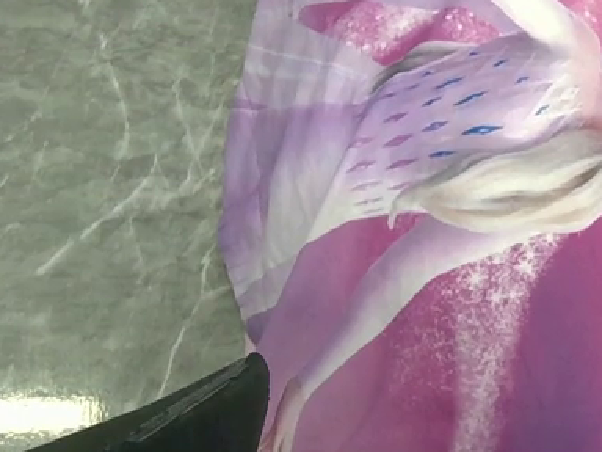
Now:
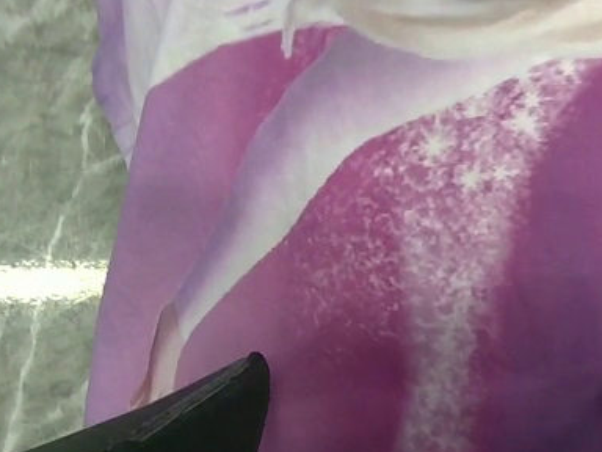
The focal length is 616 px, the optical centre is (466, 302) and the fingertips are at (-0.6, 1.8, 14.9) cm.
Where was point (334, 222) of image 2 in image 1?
[417, 320]
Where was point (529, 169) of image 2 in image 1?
[529, 292]
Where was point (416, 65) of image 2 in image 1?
[466, 234]
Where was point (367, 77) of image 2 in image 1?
[438, 241]
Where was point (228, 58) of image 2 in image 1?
[352, 228]
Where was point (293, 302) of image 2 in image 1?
[388, 368]
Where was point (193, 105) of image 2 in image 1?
[328, 254]
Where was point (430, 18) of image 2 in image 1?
[474, 210]
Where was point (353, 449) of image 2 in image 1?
out of view
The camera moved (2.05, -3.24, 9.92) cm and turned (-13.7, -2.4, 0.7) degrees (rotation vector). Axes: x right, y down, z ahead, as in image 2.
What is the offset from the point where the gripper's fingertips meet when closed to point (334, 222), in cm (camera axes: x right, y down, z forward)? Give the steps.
Match in image 1: (417, 320)
Lens distortion: small
Corrected for the turn = (417, 320) rotated by (13.7, 2.4, -0.7) degrees = (442, 171)
Parallax in x = 442 - 334 = 108 px
Pixels from centre = 442 - 466 = -24 px
Depth = (focal length * move right - pixels from centre * move ahead) / parallax = (616 * 2.05 - (-24) * 9.92) / 108 = (1262.8 - (-238.08)) / 108 = 1500.88 / 108 = 13.9 cm
Right of the camera = (x - centre x) * depth / focal length = (334 - 466) * 13.9 / 616 = -3.0 cm
Down from the camera = (y - centre y) * depth / focal length = (222 - 302) * 13.9 / 616 = -1.8 cm
From the fingertips = (right, down, depth) - fingertips = (-3.0, -1.8, 13.9) - (-0.6, 1.8, 14.9) = (-2.4, -3.6, -1.0) cm
Between the fingers? no
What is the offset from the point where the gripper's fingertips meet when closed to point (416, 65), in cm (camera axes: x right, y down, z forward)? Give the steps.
Match in image 1: (466, 234)
Lens distortion: small
Corrected for the turn = (466, 234) rotated by (13.7, 2.4, -0.7) degrees = (491, 77)
Parallax in x = 491 - 416 = 75 px
Pixels from centre = 491 - 466 = 25 px
Depth = (focal length * move right - pixels from centre * move ahead) / parallax = (616 * 2.05 - 25 * 9.92) / 75 = (1262.8 - 248) / 75 = 1014.8 / 75 = 13.5 cm
Right of the camera = (x - centre x) * depth / focal length = (416 - 466) * 13.5 / 616 = -1.1 cm
Down from the camera = (y - centre y) * depth / focal length = (65 - 302) * 13.5 / 616 = -5.2 cm
From the fingertips = (right, down, depth) - fingertips = (-1.1, -5.2, 13.5) - (-0.6, 1.8, 14.9) = (-0.5, -7.0, -1.4) cm
Between the fingers? no
